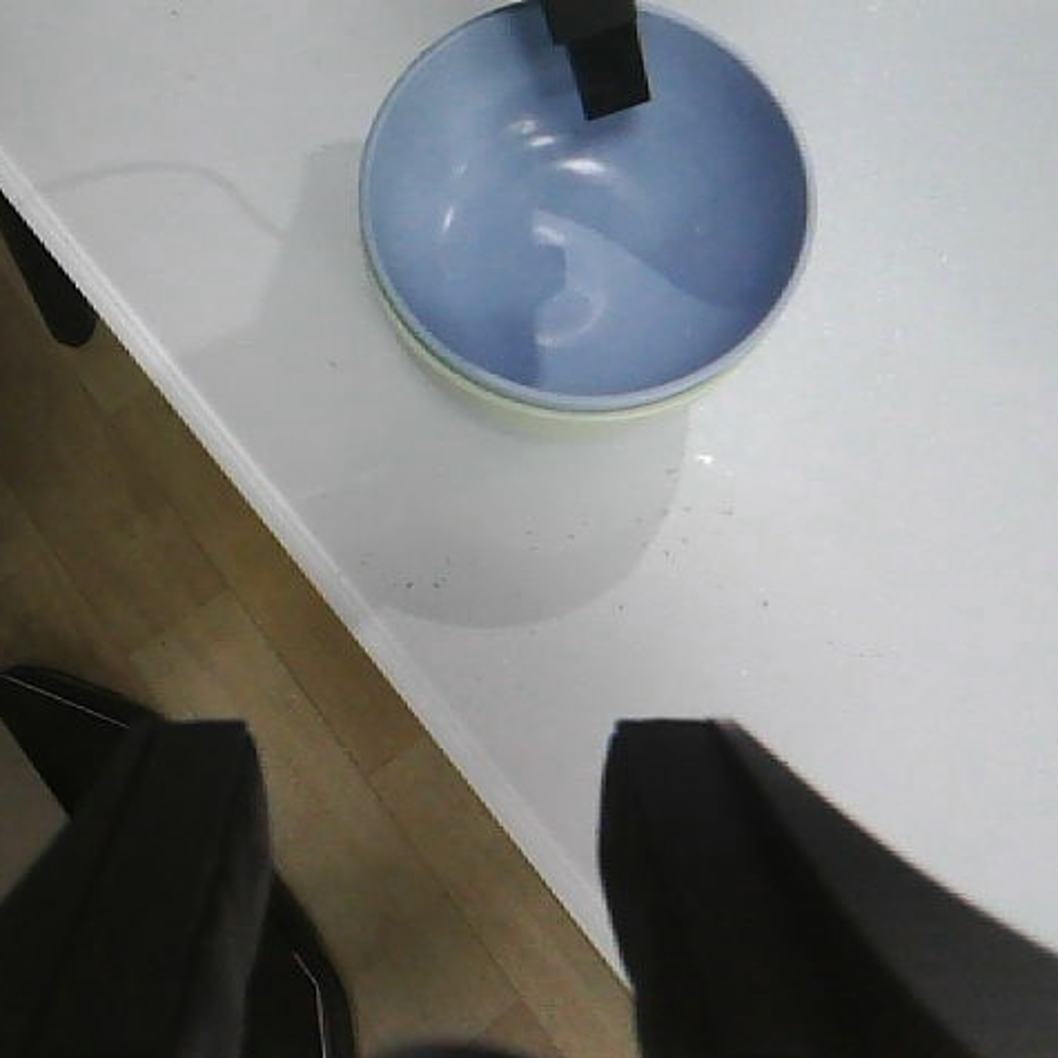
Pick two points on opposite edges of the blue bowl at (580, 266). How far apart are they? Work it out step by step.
Real size ≈ 13.5 cm
Opposite edges: (362, 201), (808, 219)
Size in pixels = sqrt((808 - 362)^2 + (219 - 201)^2) = 446 px
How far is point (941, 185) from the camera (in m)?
0.42
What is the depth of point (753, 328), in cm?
31.8
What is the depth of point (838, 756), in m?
0.35
